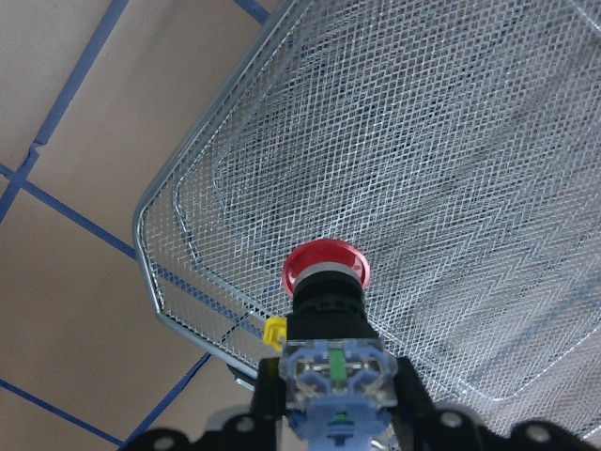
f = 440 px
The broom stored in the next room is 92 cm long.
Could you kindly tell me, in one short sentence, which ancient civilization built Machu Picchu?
Machu Picchu was built by the Inca.
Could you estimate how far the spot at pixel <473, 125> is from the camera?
30.7cm
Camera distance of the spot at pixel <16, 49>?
33.7cm
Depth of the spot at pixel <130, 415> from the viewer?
49.8cm
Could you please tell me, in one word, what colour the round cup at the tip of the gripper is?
Red
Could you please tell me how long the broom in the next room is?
92 cm
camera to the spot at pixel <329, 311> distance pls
16.8cm
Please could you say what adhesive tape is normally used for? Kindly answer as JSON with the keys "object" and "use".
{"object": "adhesive tape", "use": "sticking things together or marking surfaces"}
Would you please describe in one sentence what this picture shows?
A gripper with a red cup at its tip is held over a silver wire mesh basket, which sits on a brown surface marked with lines of blue tape.
